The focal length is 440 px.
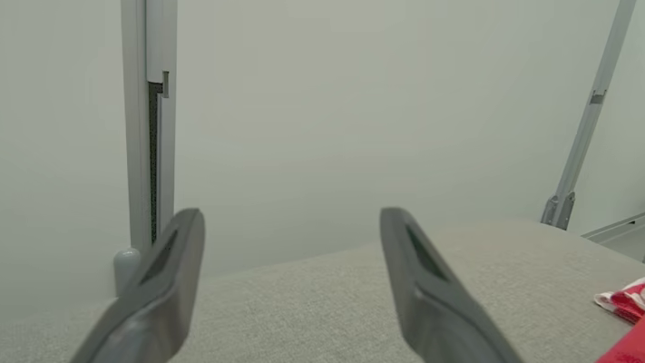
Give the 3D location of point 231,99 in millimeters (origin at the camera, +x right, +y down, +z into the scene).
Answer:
(-130, -119, 636)

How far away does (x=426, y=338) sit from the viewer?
8.0 centimetres

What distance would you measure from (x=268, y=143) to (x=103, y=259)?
0.982ft

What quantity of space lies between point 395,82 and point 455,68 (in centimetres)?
14.1

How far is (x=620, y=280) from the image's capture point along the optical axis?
0.473 metres

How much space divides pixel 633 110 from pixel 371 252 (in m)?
1.093

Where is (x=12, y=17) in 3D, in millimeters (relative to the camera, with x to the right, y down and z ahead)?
(-347, -184, 475)

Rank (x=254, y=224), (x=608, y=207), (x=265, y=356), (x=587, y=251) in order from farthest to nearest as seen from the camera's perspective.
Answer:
(x=608, y=207)
(x=254, y=224)
(x=587, y=251)
(x=265, y=356)

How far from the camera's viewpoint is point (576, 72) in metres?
1.033

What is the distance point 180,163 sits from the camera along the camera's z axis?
63.1cm

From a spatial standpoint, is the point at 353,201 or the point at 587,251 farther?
the point at 353,201

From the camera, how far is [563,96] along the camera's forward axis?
1.043 metres

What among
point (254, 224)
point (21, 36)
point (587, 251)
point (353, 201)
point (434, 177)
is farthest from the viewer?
point (434, 177)

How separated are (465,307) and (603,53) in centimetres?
121.2

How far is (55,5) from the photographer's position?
0.494m

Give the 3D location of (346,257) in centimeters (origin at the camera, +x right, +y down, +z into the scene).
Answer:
(2.6, 8.1, 48.1)

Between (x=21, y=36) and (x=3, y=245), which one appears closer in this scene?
(x=21, y=36)

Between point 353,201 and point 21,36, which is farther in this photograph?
point 353,201

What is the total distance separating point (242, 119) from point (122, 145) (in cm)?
17.2

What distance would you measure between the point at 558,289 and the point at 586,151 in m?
0.865

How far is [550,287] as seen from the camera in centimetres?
43.9

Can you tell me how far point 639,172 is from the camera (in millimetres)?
1364

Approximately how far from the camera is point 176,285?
80mm
